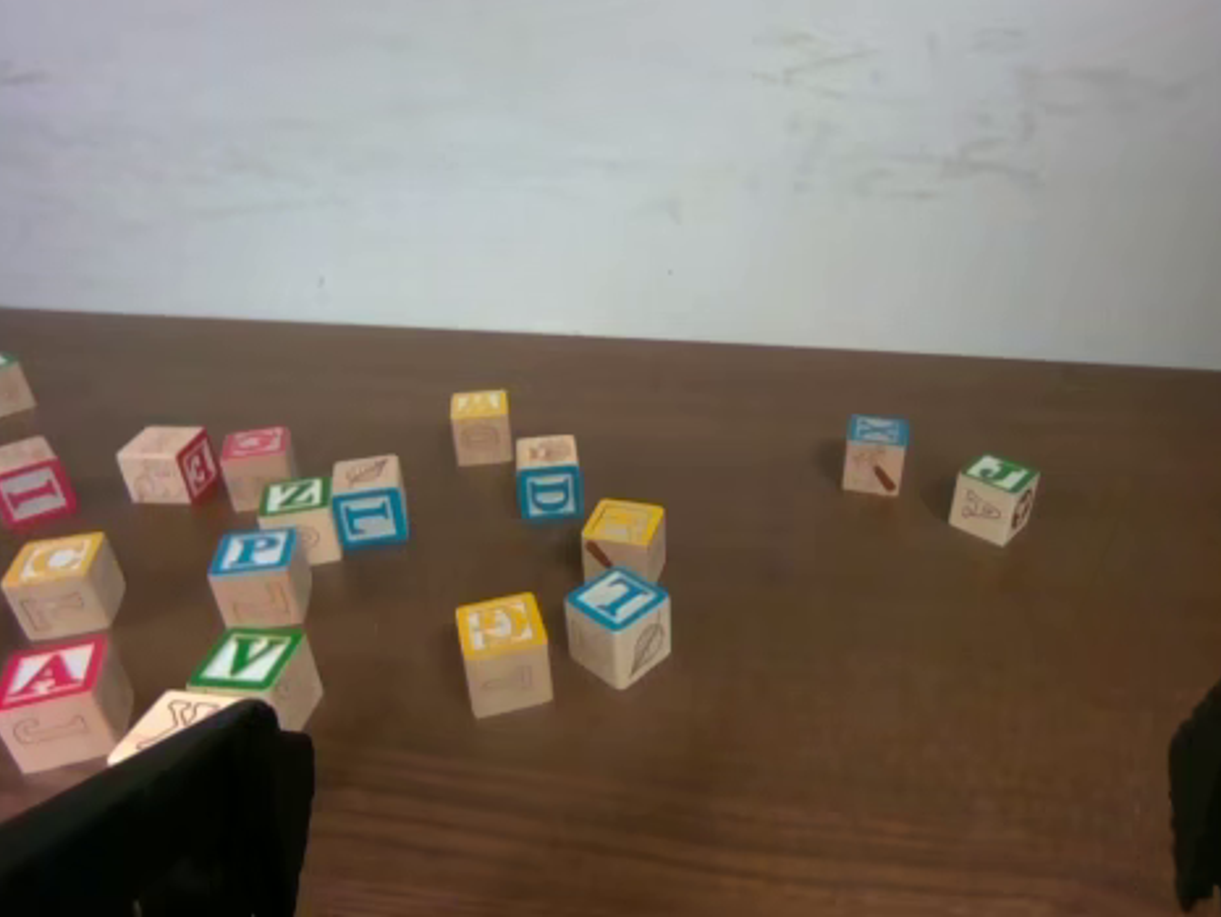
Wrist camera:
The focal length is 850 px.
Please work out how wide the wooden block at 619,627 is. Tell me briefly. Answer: It's about 1.8 inches across.
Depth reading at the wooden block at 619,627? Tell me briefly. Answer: Its depth is about 12.7 inches.
